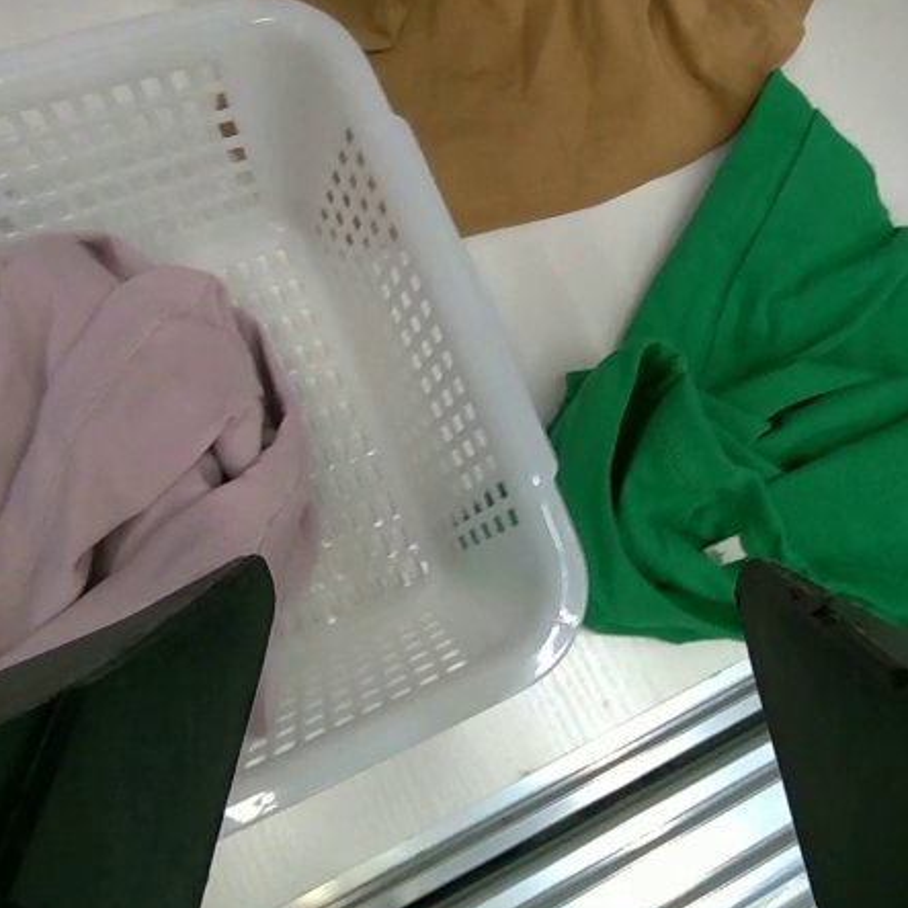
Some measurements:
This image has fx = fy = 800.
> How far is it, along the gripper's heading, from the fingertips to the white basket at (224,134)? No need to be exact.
roughly 9 inches
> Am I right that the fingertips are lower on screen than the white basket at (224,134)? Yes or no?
yes
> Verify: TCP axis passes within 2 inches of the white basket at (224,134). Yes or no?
no
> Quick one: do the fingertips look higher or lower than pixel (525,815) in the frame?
higher
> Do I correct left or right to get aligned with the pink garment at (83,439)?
left
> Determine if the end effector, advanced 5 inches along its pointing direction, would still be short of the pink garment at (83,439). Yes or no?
no
